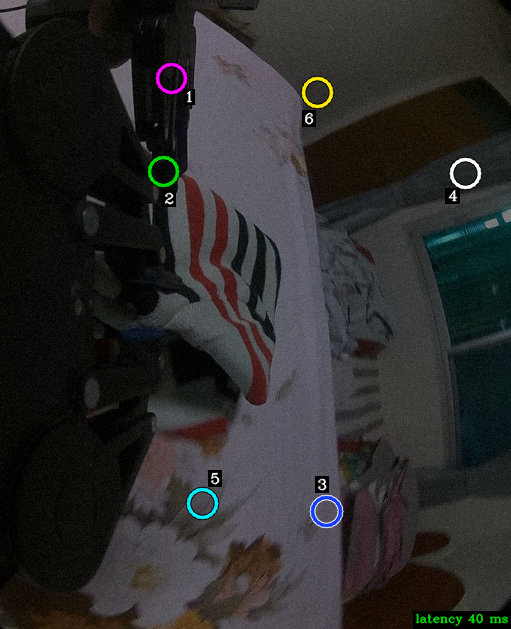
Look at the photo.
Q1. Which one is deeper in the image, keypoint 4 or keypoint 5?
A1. keypoint 4

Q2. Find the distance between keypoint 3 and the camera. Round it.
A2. approx. 38 centimeters

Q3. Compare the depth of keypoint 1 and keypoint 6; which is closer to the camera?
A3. keypoint 1

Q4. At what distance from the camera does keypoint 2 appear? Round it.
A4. approx. 18 centimeters

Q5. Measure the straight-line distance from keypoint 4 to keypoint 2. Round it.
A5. approx. 201 centimeters

